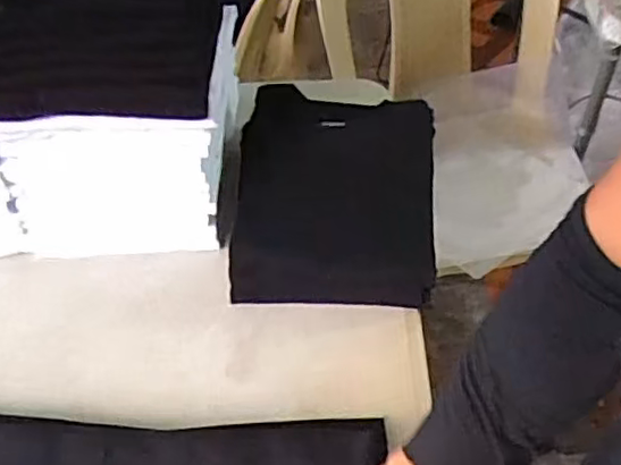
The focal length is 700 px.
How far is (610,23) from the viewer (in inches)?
41.53

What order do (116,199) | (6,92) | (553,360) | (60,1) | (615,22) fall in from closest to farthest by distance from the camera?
(553,360)
(60,1)
(6,92)
(116,199)
(615,22)

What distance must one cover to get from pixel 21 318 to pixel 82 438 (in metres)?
0.17

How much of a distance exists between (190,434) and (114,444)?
6.5 centimetres

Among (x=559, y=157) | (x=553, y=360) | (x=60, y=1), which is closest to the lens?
(x=553, y=360)

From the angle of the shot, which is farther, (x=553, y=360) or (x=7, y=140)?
(x=7, y=140)

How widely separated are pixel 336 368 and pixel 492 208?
25.84 inches

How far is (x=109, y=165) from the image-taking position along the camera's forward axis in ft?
2.27

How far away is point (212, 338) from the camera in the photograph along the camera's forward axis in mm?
703

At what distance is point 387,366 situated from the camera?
66.8cm

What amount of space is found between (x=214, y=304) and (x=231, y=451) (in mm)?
178

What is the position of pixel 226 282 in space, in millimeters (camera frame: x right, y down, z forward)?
(-88, 53, 731)

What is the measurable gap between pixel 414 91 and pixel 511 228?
40.9cm

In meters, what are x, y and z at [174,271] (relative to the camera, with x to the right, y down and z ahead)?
(-0.150, 0.043, 0.767)

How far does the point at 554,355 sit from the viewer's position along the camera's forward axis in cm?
41.5

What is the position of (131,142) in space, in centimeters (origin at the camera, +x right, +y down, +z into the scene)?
(-17.3, -8.7, 67.2)

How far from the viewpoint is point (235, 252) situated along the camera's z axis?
709 millimetres

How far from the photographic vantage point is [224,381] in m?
0.67

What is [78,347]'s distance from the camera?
69.8 centimetres

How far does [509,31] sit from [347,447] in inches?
81.27

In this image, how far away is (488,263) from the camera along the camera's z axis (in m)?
1.16

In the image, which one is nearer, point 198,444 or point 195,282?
point 198,444

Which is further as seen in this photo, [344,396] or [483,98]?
[483,98]
